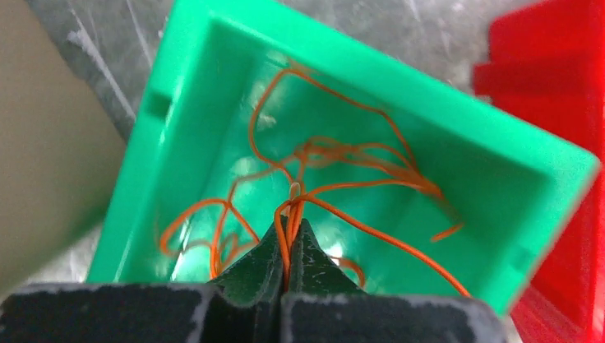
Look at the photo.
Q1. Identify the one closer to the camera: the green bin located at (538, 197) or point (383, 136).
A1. green bin located at (538, 197)

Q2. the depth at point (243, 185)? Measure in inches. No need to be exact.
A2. 7

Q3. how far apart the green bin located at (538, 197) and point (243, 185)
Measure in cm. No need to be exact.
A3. 12

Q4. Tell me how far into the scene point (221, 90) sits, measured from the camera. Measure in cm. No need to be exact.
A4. 12

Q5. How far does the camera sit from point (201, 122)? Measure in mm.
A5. 117

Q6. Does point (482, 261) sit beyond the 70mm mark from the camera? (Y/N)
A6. Y

